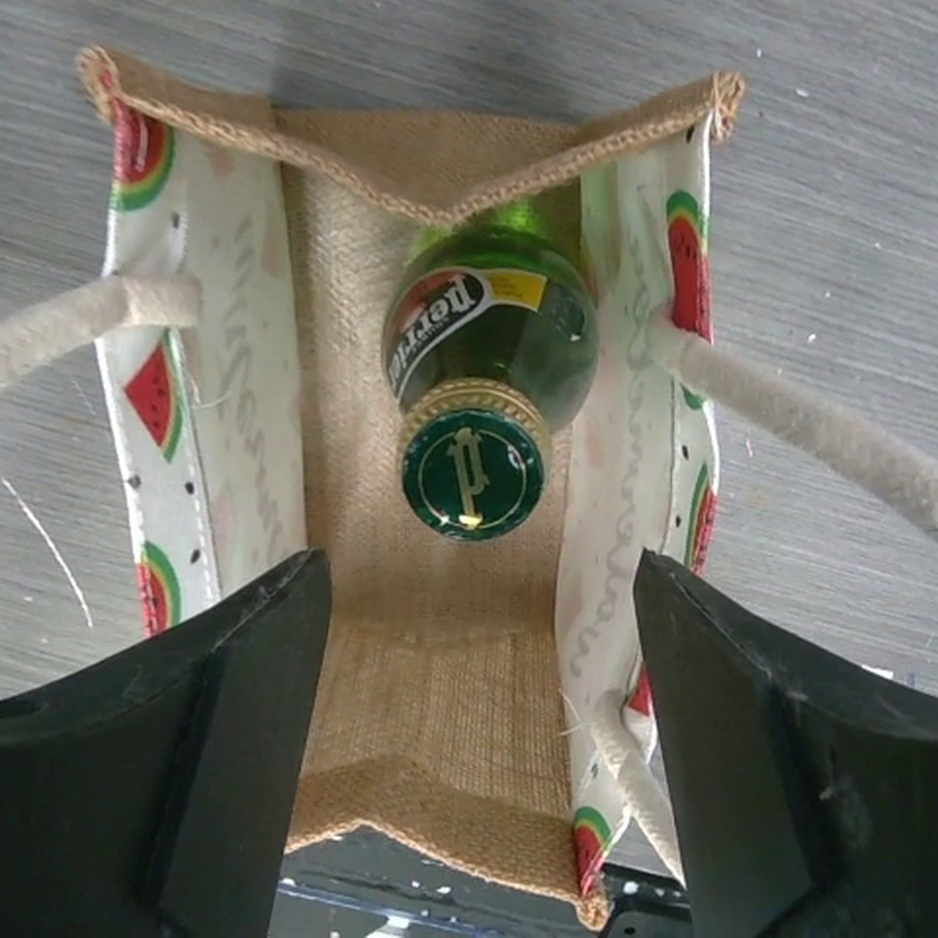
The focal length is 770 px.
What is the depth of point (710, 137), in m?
0.150
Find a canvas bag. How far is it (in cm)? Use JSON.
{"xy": [469, 655], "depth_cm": 30.5}
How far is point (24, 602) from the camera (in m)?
0.361
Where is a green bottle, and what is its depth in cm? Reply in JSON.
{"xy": [491, 333], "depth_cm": 17.4}
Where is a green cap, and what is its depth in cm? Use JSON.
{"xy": [473, 448], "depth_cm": 13.1}
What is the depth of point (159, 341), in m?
0.175
